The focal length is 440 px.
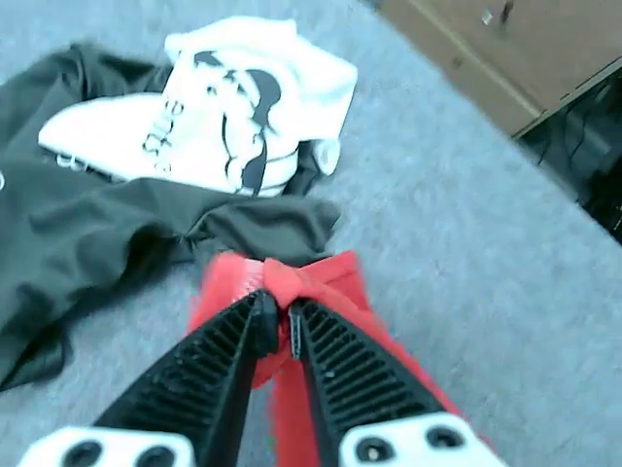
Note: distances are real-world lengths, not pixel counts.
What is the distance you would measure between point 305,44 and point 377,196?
15.1cm

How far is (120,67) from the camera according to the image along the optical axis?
1.200 feet

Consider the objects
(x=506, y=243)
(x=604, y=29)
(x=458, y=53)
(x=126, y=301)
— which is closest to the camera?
(x=126, y=301)

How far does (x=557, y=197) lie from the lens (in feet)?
1.339

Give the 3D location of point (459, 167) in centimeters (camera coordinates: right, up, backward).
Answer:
(14.4, 5.4, -40.0)

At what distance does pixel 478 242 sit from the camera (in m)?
0.382

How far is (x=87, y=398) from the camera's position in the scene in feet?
0.980

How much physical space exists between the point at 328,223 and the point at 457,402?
0.169 meters

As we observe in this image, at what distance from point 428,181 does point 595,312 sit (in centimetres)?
18.1

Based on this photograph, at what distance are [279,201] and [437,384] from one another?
0.609ft

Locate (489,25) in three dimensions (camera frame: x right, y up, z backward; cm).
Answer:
(41.7, 44.4, -97.7)

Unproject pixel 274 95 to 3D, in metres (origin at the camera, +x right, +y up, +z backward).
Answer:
(-0.020, 0.105, -0.353)

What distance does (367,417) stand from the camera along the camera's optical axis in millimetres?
84

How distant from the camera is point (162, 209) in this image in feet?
0.999

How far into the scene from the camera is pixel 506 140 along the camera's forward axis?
0.417m

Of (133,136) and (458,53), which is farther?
(458,53)

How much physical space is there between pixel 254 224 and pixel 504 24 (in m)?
0.900

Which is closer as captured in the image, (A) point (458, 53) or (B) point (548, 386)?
(B) point (548, 386)

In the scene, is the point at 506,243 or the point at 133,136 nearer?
the point at 133,136

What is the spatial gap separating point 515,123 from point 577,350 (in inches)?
32.29

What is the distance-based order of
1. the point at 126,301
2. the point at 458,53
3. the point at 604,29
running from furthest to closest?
1. the point at 458,53
2. the point at 604,29
3. the point at 126,301

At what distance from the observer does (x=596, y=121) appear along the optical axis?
1.264 meters

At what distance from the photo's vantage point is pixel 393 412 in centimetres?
8.4
